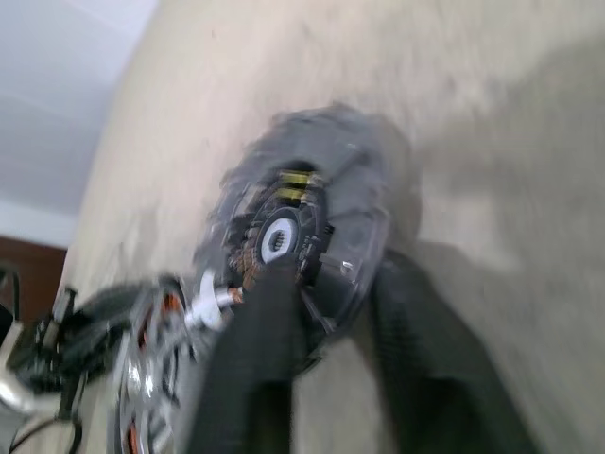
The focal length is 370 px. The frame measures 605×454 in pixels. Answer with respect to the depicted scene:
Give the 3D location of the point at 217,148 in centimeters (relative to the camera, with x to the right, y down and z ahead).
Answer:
(-5.0, -5.0, 23.6)

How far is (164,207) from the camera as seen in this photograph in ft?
0.961

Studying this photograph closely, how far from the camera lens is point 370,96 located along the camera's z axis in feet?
0.444

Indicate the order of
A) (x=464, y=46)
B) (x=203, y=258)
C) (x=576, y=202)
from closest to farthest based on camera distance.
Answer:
(x=576, y=202)
(x=464, y=46)
(x=203, y=258)

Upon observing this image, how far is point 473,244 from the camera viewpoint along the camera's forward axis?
8.9 centimetres

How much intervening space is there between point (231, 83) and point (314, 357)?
203 mm

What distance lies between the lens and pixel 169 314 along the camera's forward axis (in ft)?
0.559

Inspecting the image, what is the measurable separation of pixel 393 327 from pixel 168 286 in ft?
0.440

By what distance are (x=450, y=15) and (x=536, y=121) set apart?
5.0 centimetres

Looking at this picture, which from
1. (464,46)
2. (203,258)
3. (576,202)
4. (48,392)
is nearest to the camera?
(576,202)

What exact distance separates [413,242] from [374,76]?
0.219 ft

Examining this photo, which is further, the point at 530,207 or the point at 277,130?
the point at 277,130

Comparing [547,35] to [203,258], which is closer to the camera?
[547,35]

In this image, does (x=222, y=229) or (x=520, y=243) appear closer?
(x=520, y=243)

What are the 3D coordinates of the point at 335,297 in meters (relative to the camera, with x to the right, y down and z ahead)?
(0.009, 0.017, 0.092)

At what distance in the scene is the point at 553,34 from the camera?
3.43 inches

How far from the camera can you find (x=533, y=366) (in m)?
0.073

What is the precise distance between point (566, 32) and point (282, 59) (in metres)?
0.140

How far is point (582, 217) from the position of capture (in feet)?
0.239

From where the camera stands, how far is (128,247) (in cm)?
34.8

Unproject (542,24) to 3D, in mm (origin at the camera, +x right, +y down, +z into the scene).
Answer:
(59, -50, 90)

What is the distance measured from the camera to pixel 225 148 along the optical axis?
22.8 centimetres

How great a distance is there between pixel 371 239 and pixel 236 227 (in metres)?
0.068
